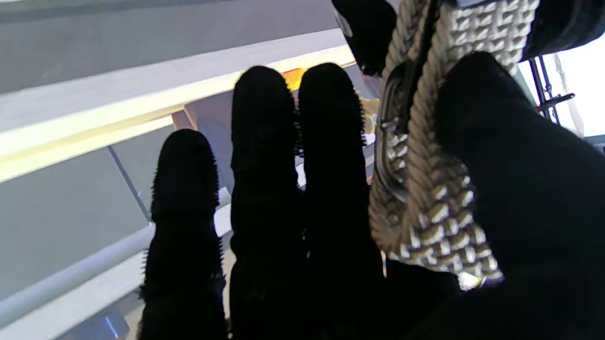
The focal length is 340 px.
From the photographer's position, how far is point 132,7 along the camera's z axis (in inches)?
14.71

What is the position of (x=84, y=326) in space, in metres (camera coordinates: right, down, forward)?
(-0.179, 0.130, 0.301)

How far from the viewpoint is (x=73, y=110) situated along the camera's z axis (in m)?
0.326

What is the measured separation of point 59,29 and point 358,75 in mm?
394

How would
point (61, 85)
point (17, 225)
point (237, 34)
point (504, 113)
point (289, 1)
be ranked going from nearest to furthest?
point (504, 113)
point (17, 225)
point (61, 85)
point (237, 34)
point (289, 1)

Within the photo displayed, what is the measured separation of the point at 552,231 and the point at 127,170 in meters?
0.358

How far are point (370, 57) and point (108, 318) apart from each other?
320 mm

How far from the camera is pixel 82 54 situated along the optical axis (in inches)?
13.39

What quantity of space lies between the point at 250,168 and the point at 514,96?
0.254 feet

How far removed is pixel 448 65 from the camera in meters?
0.088

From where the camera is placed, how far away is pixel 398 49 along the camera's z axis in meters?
0.100

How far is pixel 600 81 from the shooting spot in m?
3.112

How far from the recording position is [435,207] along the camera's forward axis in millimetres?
91

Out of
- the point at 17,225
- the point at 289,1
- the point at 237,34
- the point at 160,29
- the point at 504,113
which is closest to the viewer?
the point at 504,113

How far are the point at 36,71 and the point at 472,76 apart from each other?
0.376 m

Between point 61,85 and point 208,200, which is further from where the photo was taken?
point 61,85

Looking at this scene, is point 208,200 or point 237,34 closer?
point 208,200

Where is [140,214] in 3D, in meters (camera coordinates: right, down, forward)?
(-0.154, 0.042, 0.339)

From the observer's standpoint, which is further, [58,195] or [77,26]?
[77,26]

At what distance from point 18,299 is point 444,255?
33.1cm

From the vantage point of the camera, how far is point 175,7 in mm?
399

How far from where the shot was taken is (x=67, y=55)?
33.3cm

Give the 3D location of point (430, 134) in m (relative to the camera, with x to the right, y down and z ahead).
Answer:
(0.036, -0.010, 0.091)
